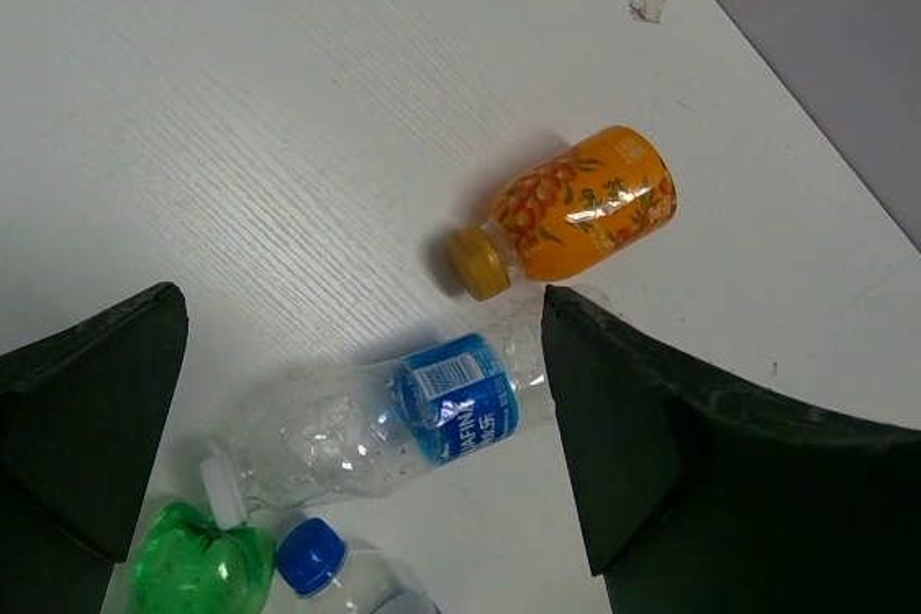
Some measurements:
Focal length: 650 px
Could you tell me the width of the orange bottle at <577, 208>? No need to be exact.
Answer: 2 inches
how long the orange bottle at <577, 208> is? No need to be exact.
Answer: 5 inches
How far is the orange bottle at <577, 208> from the crushed green bottle at <194, 565>? No need to be exact.
Answer: 9 inches
Give me the range from the camera to the orange bottle at <577, 208>. No need to be exact.
Answer: 13 inches
